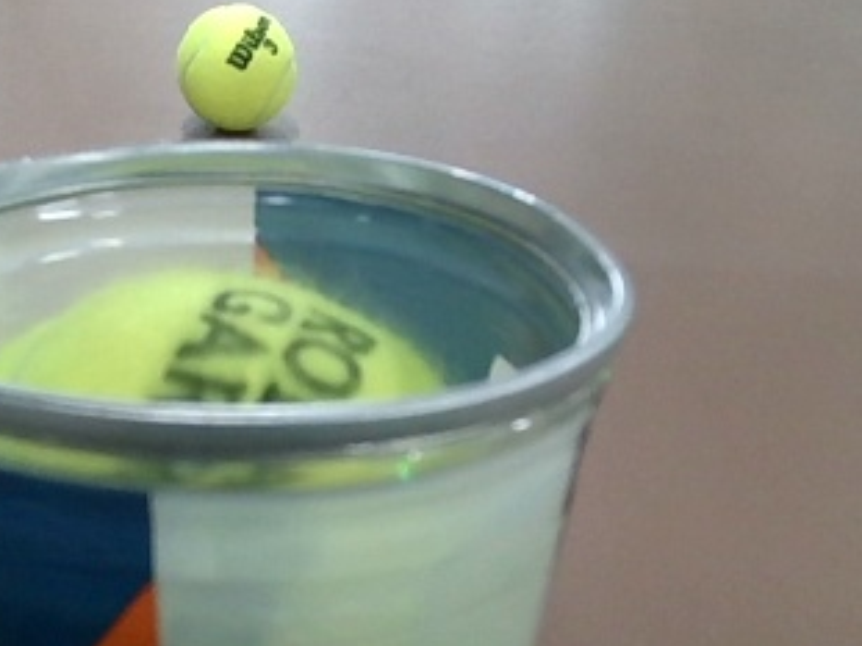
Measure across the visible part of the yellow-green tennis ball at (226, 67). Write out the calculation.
True size ~ 6.4 cm
Edges: (178, 67), (295, 67)
Size in pixels = 295 - 178 = 117 px
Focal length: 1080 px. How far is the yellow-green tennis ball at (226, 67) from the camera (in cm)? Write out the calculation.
Depth = focal length * true size / size in pixels = 1080 * 6.4 / 117 = 59.1 cm
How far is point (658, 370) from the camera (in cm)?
45.5
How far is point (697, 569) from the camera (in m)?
0.365
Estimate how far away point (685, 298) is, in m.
0.499
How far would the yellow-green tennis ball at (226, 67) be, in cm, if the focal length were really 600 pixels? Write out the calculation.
Depth = focal length * true size / size in pixels = 600 * 6.4 / 117 = 32.8 cm
